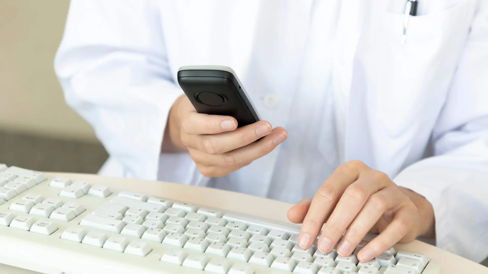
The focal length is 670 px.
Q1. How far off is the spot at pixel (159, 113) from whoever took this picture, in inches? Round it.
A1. ~32 inches.

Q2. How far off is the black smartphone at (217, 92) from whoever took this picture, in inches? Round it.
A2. ~23 inches.

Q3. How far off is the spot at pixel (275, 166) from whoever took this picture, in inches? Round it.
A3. ~35 inches.

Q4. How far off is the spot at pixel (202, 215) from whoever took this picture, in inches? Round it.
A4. ~23 inches.

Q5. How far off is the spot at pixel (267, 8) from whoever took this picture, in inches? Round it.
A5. ~32 inches.

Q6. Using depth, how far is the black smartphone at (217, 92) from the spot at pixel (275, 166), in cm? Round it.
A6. ~31 centimeters.

